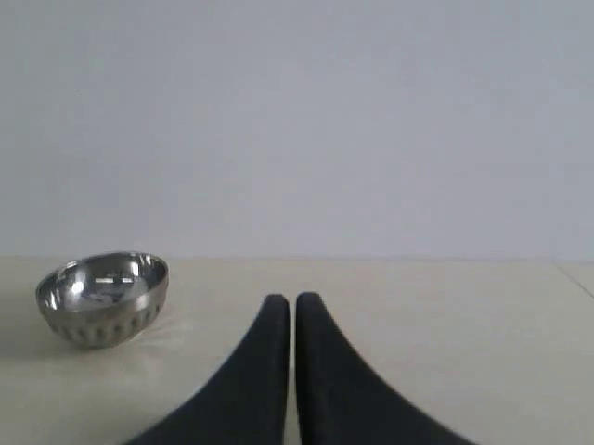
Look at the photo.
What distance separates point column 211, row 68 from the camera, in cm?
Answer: Looks like 60.7 centimetres.
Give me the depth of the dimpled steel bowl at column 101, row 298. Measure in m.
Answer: Roughly 0.557 metres from the viewpoint.
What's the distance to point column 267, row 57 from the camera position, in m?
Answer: Estimated at 0.599 metres.
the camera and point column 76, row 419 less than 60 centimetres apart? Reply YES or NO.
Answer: YES
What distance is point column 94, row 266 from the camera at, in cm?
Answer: The depth is 56.4 centimetres.
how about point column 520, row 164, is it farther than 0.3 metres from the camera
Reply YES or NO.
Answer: YES
